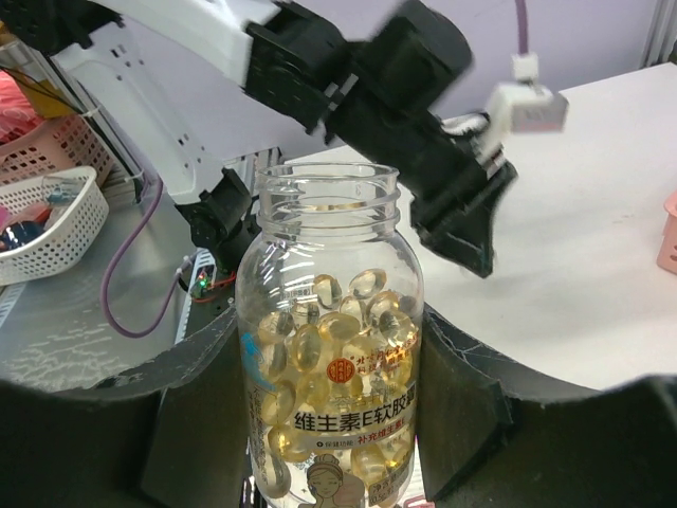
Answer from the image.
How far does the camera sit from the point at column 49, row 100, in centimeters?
roughly 76.0 cm
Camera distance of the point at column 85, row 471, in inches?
roughly 2.0 in
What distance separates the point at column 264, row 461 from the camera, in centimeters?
roughly 10.8 cm
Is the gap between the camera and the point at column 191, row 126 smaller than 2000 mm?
yes
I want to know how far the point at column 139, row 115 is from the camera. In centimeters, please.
roughly 43.5 cm
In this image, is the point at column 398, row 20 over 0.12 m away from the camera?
yes
